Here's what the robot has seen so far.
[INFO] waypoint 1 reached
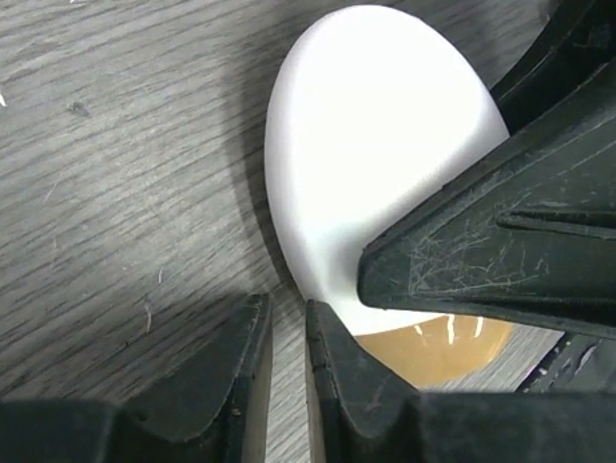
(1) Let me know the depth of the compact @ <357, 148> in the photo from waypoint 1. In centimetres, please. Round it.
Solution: Roughly 13 centimeters from the viewpoint.
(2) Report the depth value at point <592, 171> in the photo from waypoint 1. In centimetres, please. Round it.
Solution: It's about 12 centimeters away.
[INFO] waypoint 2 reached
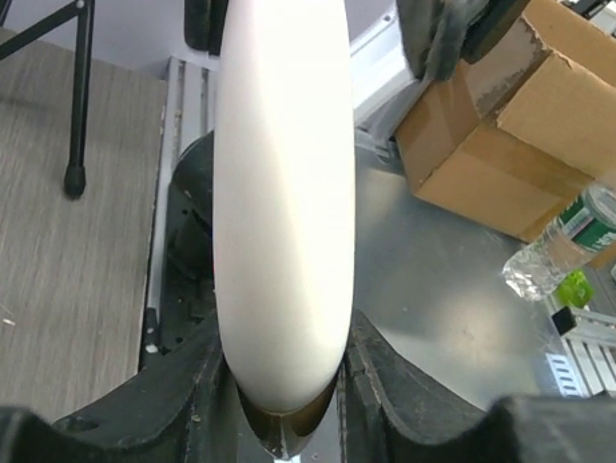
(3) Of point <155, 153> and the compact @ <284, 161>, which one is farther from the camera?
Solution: Point <155, 153>, I'd say.
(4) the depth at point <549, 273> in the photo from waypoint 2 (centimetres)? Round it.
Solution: Roughly 71 centimeters.
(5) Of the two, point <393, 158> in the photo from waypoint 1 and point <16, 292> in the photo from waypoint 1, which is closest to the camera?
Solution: That's point <16, 292> in the photo from waypoint 1.
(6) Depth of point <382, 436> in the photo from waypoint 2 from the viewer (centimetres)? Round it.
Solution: I'd estimate 7 centimeters.
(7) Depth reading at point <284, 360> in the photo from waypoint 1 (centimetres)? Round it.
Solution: About 16 centimeters.
